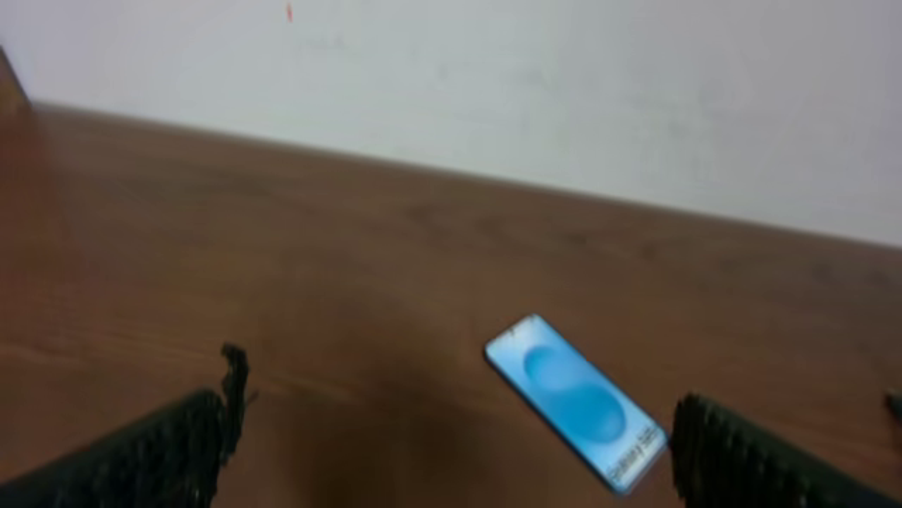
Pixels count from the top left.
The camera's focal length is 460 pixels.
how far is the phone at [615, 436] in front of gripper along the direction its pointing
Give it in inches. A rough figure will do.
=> ~8in
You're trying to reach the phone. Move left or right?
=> right
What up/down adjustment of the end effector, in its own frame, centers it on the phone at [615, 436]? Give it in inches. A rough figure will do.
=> 9in down
